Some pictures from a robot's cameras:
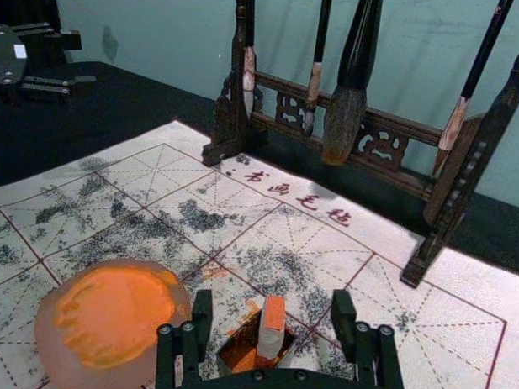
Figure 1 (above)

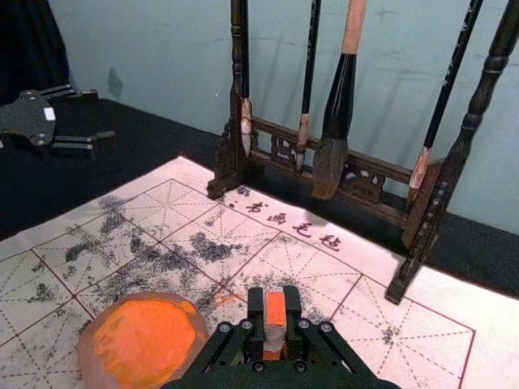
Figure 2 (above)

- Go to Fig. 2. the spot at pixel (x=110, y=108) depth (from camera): 72.7 cm
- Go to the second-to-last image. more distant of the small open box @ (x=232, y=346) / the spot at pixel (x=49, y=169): the spot at pixel (x=49, y=169)
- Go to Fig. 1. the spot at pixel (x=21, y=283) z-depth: 25.0 cm
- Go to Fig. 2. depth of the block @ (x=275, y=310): 15.0 cm
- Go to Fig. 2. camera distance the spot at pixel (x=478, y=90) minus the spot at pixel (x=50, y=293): -7.9 cm
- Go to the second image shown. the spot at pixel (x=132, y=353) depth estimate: 23.4 cm
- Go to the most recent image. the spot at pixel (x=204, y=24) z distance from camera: 51.4 cm
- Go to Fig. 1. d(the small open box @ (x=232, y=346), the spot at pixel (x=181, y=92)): 50.8 cm
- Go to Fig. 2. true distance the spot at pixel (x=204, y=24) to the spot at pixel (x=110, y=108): 33.9 cm
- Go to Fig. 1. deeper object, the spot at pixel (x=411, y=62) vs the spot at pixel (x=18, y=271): the spot at pixel (x=411, y=62)
